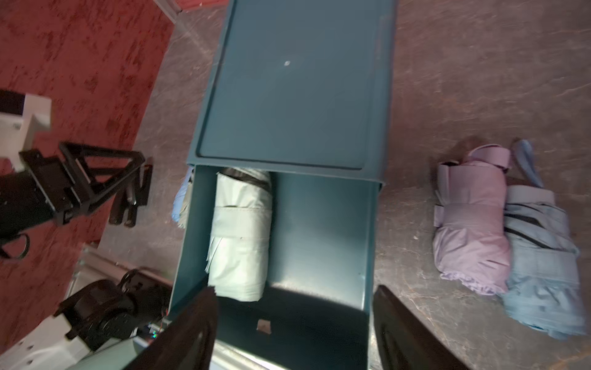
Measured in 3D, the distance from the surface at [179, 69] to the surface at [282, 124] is 59.2 cm.
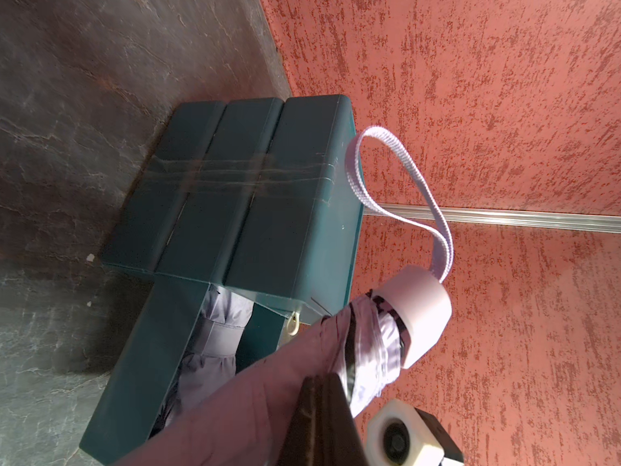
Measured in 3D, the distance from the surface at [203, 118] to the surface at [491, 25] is 51.0 cm.
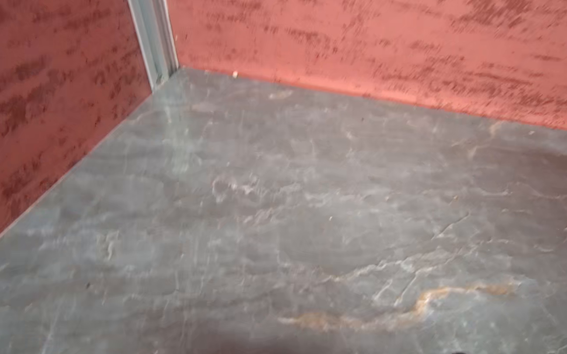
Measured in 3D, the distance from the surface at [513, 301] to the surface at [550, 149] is 23.5 cm.
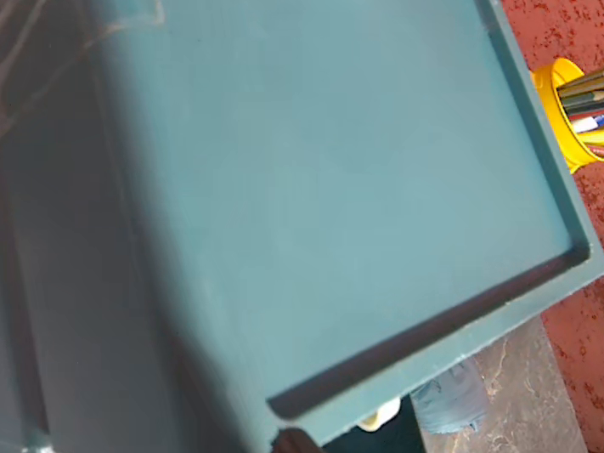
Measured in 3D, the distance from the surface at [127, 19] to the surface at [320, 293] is 7.1 cm.
